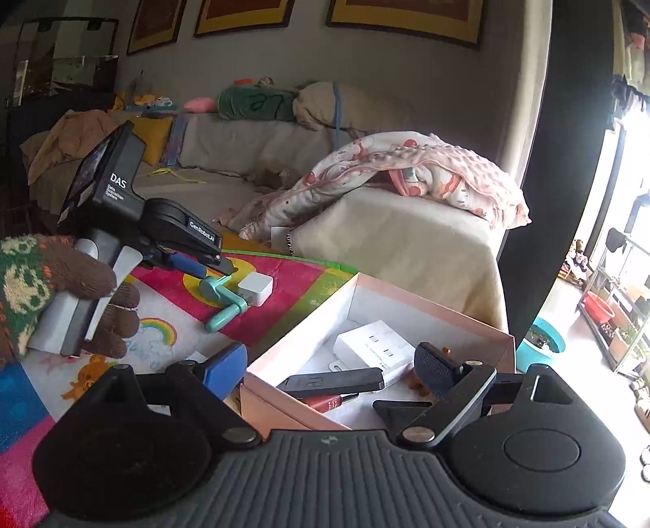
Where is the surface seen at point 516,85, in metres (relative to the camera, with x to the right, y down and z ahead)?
(0.458, -0.457, 0.526)

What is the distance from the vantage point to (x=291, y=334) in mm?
233

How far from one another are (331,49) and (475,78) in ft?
2.072

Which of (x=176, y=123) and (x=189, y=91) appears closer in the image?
(x=176, y=123)

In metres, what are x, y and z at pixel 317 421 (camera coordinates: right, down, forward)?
(-0.007, 0.091, 0.170)

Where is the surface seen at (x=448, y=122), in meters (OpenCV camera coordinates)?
(0.461, -0.580, 1.002)

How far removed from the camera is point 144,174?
1088 mm

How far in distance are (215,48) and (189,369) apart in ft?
6.078

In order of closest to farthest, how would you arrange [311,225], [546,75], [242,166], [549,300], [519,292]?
[311,225] < [546,75] < [519,292] < [242,166] < [549,300]

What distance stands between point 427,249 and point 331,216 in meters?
0.154

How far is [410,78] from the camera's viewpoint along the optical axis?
100.4 centimetres

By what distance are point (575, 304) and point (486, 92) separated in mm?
2074

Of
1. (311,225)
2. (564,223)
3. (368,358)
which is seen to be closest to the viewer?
(368,358)

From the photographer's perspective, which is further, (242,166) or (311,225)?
(242,166)

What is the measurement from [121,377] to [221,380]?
0.038 m

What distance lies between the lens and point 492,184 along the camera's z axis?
0.432 metres

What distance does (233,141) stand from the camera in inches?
46.68

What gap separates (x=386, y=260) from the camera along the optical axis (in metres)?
0.466

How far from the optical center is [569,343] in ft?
4.585

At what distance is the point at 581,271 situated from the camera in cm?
231.8

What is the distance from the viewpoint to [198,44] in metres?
1.299

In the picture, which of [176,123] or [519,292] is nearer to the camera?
[519,292]

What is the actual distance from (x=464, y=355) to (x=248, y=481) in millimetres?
321
